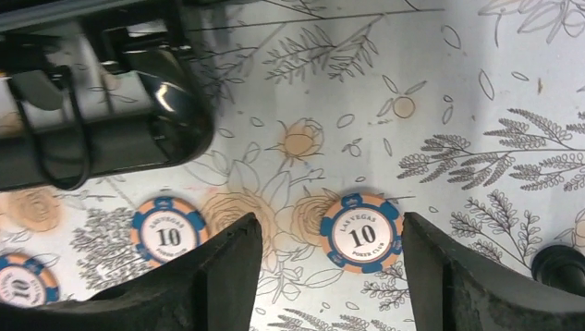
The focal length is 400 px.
The range from the camera to the spot at pixel (518, 53) is 152 mm.
Measured from the camera, the spot at pixel (79, 80) is 191 mm away.
From the lens, the spot at pixel (435, 214) is about 176 mm away.
The Euclidean distance from the spot at pixel (264, 154) to the spot at pixel (497, 312) measures 134 mm.
The distance from the spot at pixel (505, 273) to the spot at pixel (79, 80) is 189 mm.
From the spot at pixel (518, 53) to the spot at pixel (435, 214) it is 76 mm.
The range from the camera to the spot at pixel (497, 312) is 61 mm.
